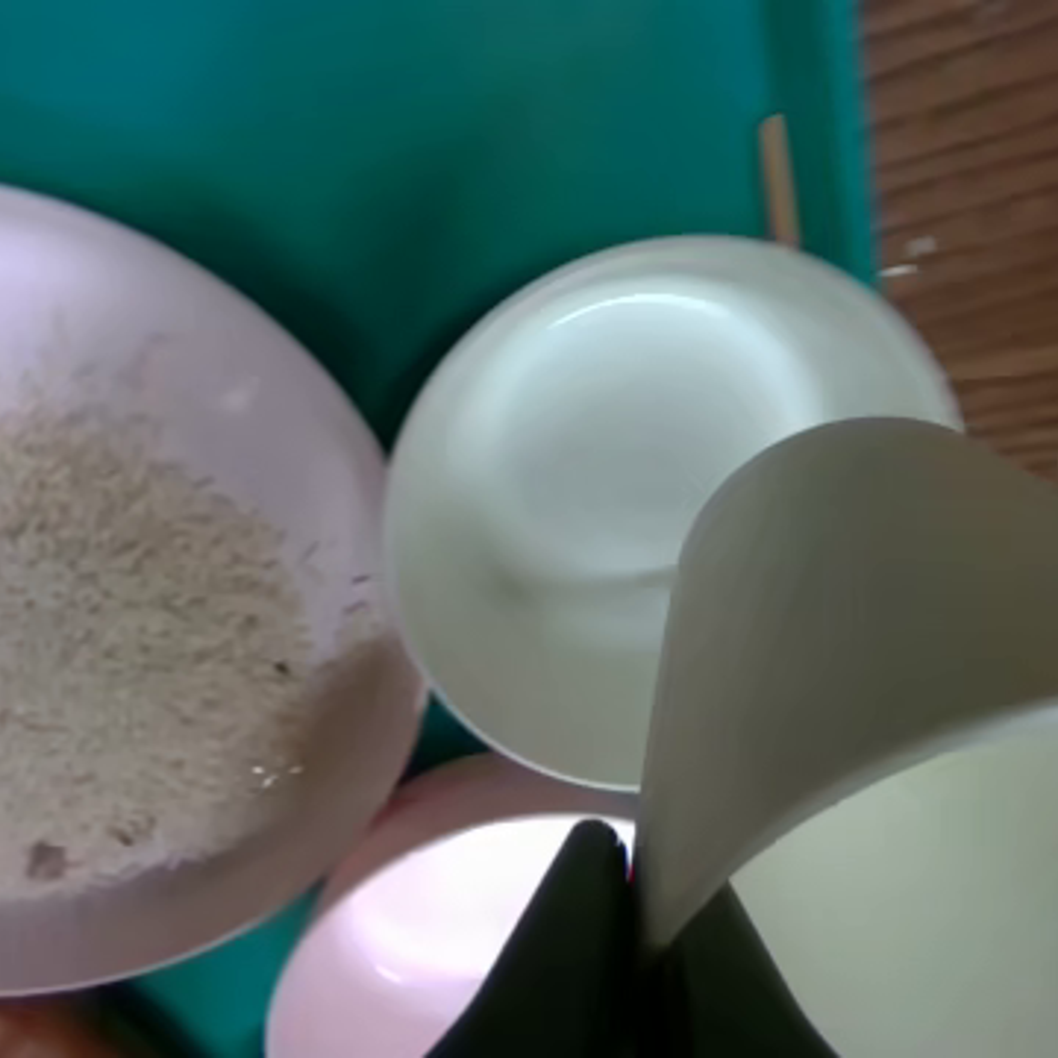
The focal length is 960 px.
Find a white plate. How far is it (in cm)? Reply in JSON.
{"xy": [683, 348], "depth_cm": 21.9}
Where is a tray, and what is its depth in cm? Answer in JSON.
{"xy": [383, 157], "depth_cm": 19.9}
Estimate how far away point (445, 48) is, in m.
0.20
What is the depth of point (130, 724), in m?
0.22
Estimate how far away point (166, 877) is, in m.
0.24
